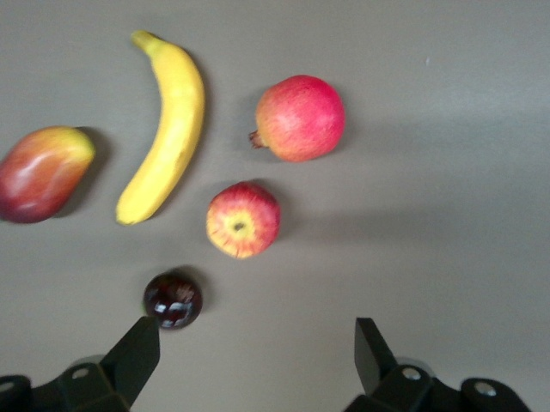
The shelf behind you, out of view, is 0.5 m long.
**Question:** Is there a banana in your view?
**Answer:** Yes, there is a yellow banana in view.

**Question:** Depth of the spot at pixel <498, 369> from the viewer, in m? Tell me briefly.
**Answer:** 0.383 meters, roughly.

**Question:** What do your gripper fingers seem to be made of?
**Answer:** Black plastic or metal

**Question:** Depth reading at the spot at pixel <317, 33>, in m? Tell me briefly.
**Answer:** Looks like 0.320 meters.

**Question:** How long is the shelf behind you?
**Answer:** 0.5 m

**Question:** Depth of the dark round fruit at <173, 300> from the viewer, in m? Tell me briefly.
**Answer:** 0.332 meters, roughly.

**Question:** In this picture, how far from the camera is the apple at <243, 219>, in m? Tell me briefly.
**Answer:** Close to 0.295 meters.

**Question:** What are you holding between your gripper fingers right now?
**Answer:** Nothing

